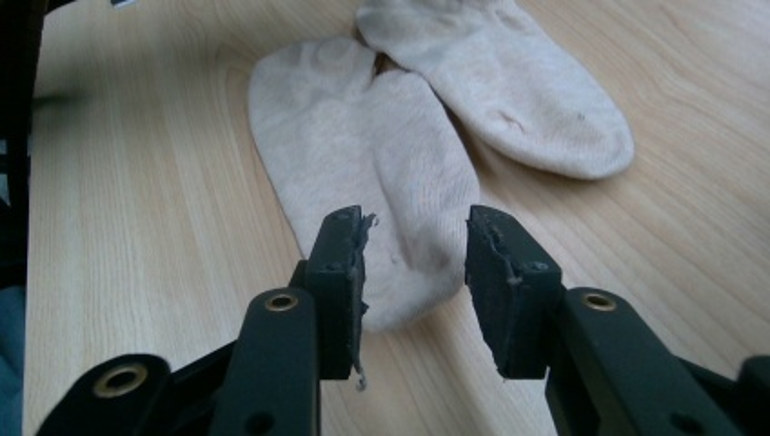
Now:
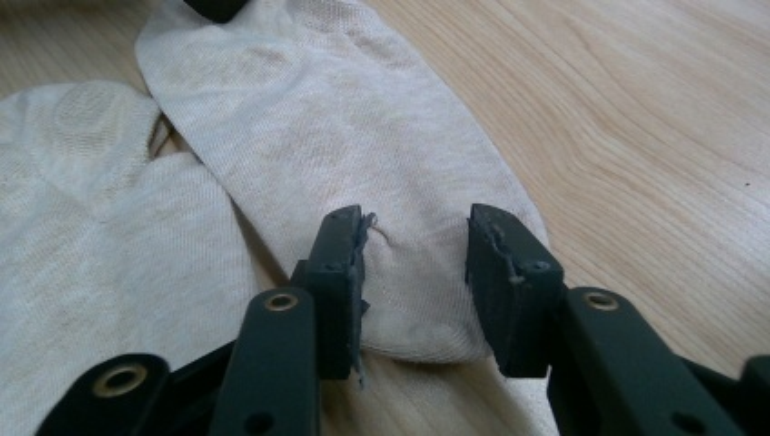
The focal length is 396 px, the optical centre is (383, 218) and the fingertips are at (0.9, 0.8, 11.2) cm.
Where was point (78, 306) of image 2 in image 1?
[341, 144]
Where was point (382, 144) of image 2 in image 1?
[518, 75]
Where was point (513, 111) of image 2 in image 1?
[611, 64]
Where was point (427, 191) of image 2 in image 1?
[549, 100]
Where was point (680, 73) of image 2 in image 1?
[750, 41]
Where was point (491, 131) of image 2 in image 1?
[594, 73]
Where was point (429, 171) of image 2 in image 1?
[550, 89]
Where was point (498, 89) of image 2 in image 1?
[601, 50]
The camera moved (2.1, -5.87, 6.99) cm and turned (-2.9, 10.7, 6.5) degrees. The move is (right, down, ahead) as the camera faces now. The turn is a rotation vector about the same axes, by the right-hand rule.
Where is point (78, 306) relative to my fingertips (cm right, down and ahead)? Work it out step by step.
In image 1: (341, 144)
Lens distortion: small
Corrected for the turn = (341, 144) rotated by (2.9, -10.7, -6.5) degrees = (253, 129)
Disparity in y = 129 − 306 = -177 px
Pixels from centre = 129 − 218 = -89 px
Depth = (focal length × move down − pixels from centre × move ahead) / disparity = (396 × (-5.87) − (-89) × 6.99) / (-177) = (-2324.52 − (-622.11)) / (-177) = -1702.41 / (-177) = 9.6 cm
Right of the camera = (x − centre x) × depth / focal length = (78 − 383) × 9.6 / 396 = -7.4 cm
Down from the camera = (y − centre y) × depth / focal length = (306 − 218) × 9.6 / 396 = 2.1 cm
Offset = (right, down, depth) − fingertips = (-7.4, 2.1, 9.6) − (0.9, 0.8, 11.2) = (-8.3, 1.3, -1.6) cm
Between the fingers? no
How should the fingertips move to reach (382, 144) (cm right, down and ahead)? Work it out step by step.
In image 1: (518, 75)
Lens distortion: small
Corrected for the turn = (518, 75) rotated by (2.9, -10.7, -6.5) degrees = (424, 48)
Disparity in y = 48 − 144 = -96 px
Pixels from centre = 48 − 218 = -170 px
Depth = (focal length × move down − pixels from centre × move ahead) / disparity = (396 × (-5.87) − (-170) × 6.99) / (-96) = (-2324.52 − (-1188.3)) / (-96) = -1136.22 / (-96) = 11.8 cm
Right of the camera = (x − centre x) × depth / focal length = (382 − 383) × 11.8 / 396 = 0.0 cm
Down from the camera = (y − centre y) × depth / focal length = (144 − 218) × 11.8 / 396 = -2.2 cm
Offset = (right, down, depth) − fingertips = (0.0, -2.2, 11.8) − (0.9, 0.8, 11.2) = (-0.9, -3.0, 0.6) cm
Between the fingers? no
